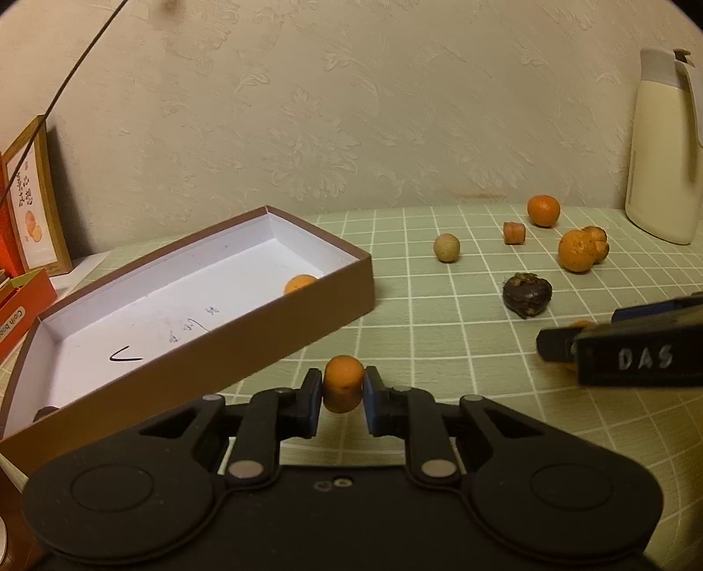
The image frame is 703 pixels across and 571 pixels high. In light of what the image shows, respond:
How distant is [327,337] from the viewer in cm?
22.6

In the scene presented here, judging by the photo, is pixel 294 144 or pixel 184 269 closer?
pixel 184 269

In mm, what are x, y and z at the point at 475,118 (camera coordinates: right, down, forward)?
(169, -229, 351)

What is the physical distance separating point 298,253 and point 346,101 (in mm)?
211

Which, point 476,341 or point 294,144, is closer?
point 476,341

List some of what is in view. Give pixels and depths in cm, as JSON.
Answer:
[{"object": "small orange kumquat", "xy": [343, 388], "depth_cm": 13.7}, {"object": "brown box", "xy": [184, 351], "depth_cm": 16.9}]

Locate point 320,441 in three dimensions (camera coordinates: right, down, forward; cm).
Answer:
(-1.2, 7.4, 15.7)

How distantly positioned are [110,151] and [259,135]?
29.3cm

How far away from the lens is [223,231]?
13.74 inches

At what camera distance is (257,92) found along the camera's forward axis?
0.364 m

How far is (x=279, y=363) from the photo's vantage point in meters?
0.212

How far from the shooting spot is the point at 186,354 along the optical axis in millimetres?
171

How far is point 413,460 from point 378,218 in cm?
35.2

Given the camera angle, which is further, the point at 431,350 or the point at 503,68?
the point at 503,68

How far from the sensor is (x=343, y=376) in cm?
13.8

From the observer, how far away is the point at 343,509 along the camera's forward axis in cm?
5.0

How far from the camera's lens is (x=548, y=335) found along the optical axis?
12.8cm

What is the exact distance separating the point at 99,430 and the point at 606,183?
639mm
